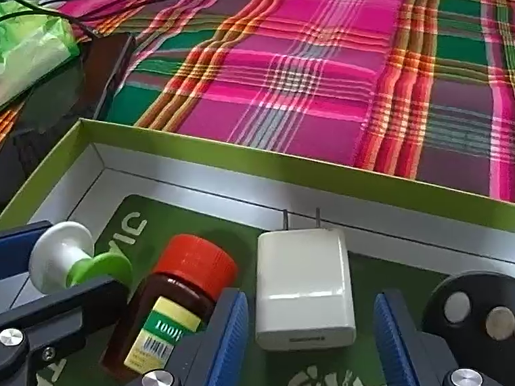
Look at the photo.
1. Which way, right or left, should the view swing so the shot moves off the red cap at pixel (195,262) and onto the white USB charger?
right
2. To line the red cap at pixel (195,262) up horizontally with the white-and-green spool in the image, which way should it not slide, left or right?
right
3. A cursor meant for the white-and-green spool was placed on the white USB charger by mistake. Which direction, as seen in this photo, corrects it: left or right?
left
